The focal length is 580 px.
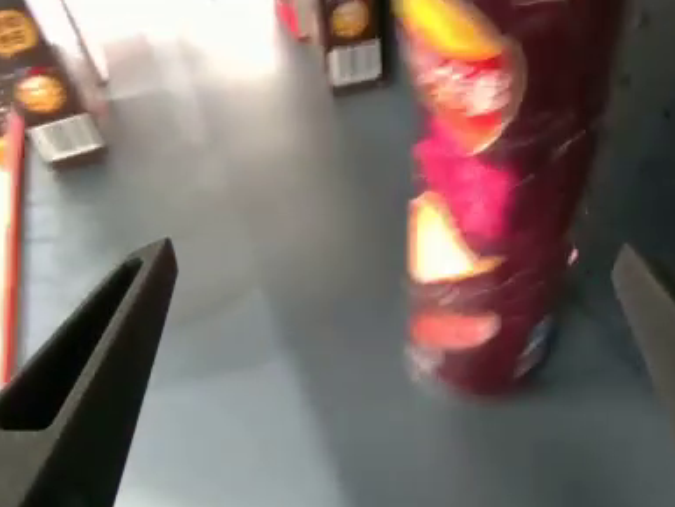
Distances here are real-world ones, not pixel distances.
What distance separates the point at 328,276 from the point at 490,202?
15.4cm

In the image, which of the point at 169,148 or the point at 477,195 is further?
the point at 169,148

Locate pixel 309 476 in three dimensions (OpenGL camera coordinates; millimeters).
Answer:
(-12, -99, -251)

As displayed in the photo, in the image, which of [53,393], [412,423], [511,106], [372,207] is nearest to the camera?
[53,393]

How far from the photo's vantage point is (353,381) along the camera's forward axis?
28.1 cm

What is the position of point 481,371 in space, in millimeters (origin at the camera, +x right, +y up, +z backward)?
(65, -53, -256)

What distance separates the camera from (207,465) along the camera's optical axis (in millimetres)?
261

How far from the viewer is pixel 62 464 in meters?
0.074

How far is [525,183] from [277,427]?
6.42 inches

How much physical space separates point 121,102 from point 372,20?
8.70 inches

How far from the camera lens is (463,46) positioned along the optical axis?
0.158m

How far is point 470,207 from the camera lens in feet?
0.641

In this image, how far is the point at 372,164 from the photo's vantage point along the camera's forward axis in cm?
39.0

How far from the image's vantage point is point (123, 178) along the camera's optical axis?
418 millimetres

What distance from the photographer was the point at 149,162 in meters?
0.427

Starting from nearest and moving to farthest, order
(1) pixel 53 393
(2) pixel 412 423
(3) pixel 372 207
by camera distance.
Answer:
(1) pixel 53 393 < (2) pixel 412 423 < (3) pixel 372 207

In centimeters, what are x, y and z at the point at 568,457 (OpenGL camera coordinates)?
(10.0, -8.8, -23.9)

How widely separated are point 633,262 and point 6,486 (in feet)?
0.364

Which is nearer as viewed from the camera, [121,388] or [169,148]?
[121,388]

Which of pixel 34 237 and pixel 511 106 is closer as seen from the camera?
pixel 511 106

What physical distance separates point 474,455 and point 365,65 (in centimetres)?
30.4

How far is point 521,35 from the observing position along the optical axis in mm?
150

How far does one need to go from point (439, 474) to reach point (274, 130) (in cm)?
28.1
